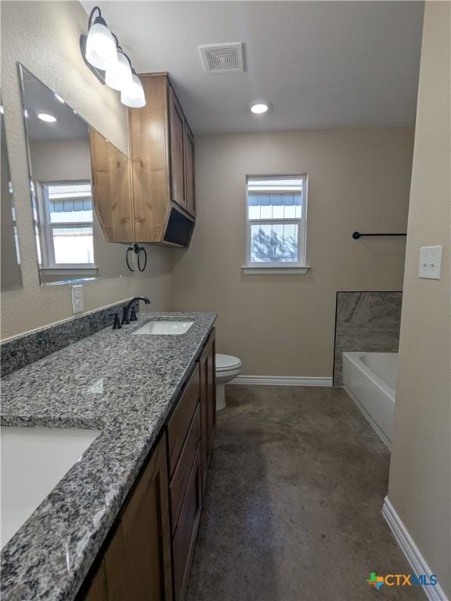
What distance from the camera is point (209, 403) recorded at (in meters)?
1.62

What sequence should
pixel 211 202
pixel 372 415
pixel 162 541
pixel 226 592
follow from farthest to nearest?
pixel 211 202
pixel 372 415
pixel 226 592
pixel 162 541

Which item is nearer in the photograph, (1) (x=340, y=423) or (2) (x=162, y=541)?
(2) (x=162, y=541)

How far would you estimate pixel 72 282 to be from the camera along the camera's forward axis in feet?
4.14

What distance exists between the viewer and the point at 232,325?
279 centimetres

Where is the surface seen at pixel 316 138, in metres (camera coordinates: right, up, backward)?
(0.84, 1.49, -2.50)

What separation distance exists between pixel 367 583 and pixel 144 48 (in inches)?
110

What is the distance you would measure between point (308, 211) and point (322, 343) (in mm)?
1300

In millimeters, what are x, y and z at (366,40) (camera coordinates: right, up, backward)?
(772, 1430, -1490)

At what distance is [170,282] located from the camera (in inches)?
108

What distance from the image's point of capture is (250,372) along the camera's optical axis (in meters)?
2.83

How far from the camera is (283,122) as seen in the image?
2338 millimetres

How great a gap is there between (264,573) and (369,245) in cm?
253

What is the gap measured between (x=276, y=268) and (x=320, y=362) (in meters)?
1.07

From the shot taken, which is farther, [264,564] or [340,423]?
[340,423]

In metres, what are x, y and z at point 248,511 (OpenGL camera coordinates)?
(0.12, -1.09, -1.40)

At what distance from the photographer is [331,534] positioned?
4.22 ft

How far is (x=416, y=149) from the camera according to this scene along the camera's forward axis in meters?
1.13

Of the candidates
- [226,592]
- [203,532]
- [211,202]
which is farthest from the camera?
[211,202]

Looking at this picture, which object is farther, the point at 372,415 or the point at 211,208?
the point at 211,208

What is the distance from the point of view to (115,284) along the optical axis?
167cm

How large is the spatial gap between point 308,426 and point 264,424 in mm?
341

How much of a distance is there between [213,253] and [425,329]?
1963mm
